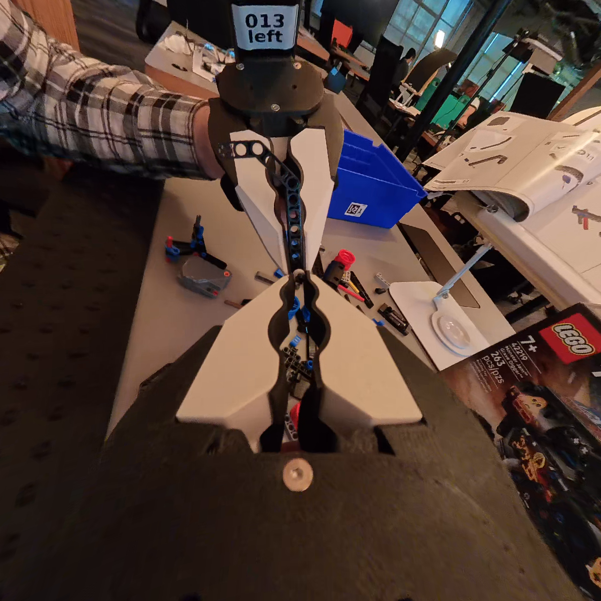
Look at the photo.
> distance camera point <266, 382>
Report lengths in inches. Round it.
About 3 inches
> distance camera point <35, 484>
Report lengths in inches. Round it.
About 6 inches
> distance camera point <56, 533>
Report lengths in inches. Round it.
About 6 inches
